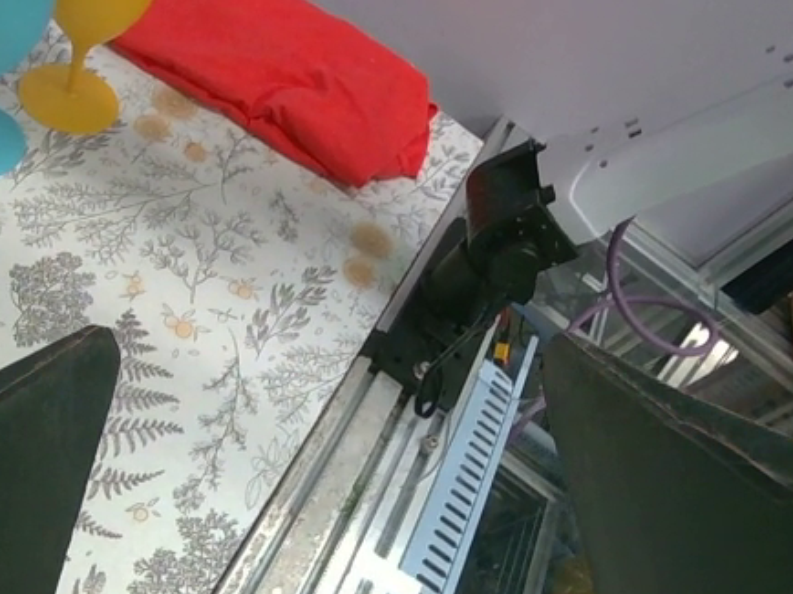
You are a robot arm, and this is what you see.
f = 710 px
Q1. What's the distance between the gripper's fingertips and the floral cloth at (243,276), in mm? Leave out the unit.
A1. 380

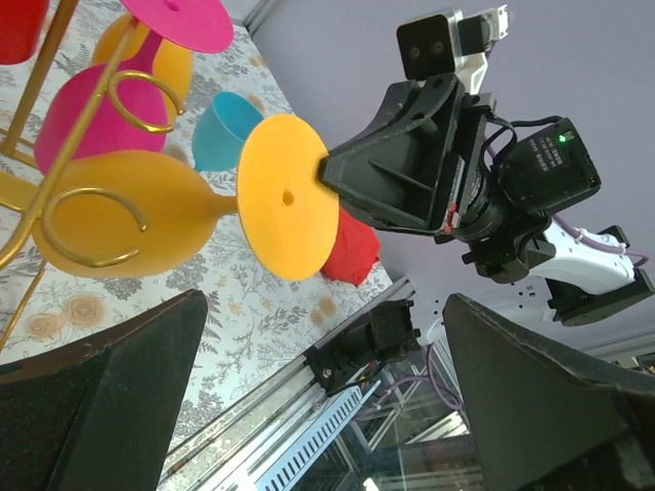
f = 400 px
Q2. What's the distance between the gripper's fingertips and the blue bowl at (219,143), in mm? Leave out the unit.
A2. 395

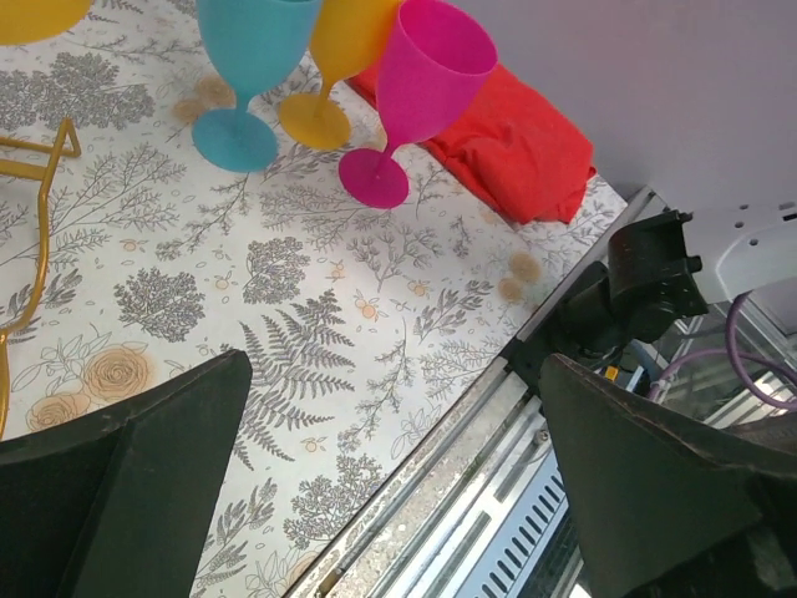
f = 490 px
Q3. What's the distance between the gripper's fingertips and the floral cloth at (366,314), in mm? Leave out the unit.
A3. 272

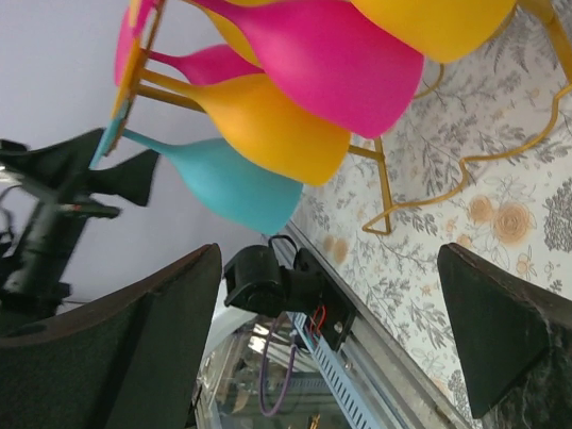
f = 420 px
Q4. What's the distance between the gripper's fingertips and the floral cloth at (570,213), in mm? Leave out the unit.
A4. 276

